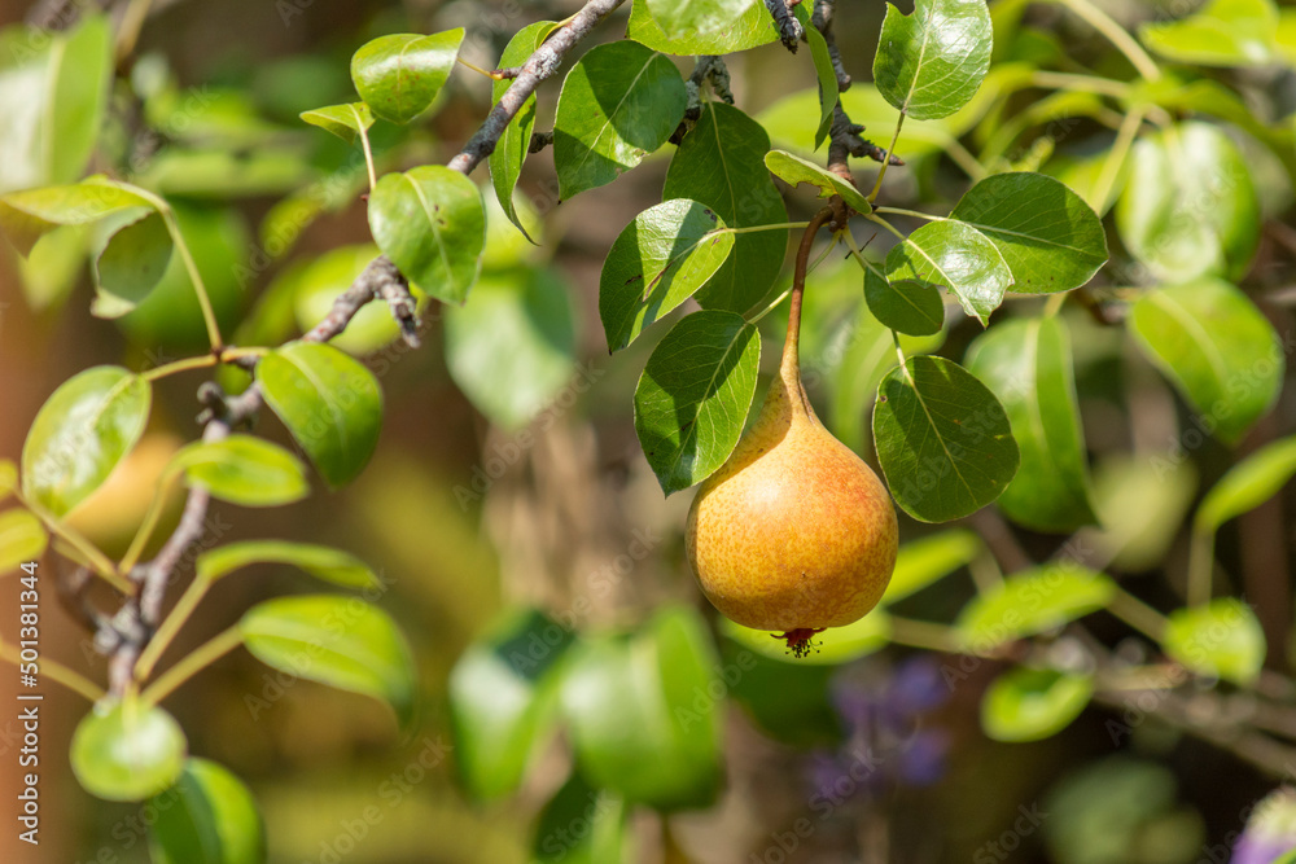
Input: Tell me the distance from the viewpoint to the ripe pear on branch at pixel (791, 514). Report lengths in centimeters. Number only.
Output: 36.0
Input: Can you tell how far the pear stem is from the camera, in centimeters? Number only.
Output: 36.8
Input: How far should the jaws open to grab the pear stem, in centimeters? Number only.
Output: 0.4
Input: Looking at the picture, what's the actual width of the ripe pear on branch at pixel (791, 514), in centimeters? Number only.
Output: 5.6
